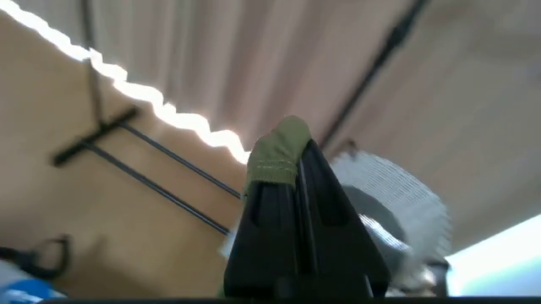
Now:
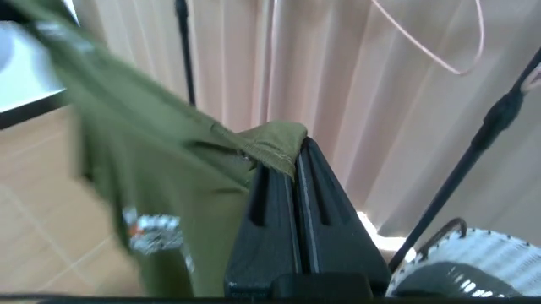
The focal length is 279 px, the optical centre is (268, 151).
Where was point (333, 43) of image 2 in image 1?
out of view
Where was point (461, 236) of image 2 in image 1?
[351, 158]
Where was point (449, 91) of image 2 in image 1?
[359, 30]
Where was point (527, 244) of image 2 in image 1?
[396, 168]
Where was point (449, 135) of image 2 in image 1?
[353, 74]
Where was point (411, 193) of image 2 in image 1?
[315, 130]
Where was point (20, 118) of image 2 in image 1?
out of view
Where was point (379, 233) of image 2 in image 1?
hidden
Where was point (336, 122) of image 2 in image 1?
[255, 51]
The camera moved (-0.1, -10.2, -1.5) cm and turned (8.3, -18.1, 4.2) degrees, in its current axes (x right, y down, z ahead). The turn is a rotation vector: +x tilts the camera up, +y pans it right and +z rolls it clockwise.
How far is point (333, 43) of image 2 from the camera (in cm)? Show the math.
Match in image 1: out of view, so can't triangulate
Estimated depth ≈ 76.4 cm
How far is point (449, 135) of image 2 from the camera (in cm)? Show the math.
Match in image 1: (353, 74)
Lens distortion: small
Corrected for the turn = (353, 74) rotated by (-8.3, 18.1, -4.2) degrees = (453, 97)
Disparity in y = 97 - 135 = -38 px
Pixels from centre = 97 - 151 = -54 px
Depth = (focal length · move down - pixels from centre · move ahead) / disparity = (279 · (-10.2) - (-54) · (-1.5)) / (-38) = (-2845.8 - 81) / (-38) = -2926.8 / (-38) = 77.0 cm
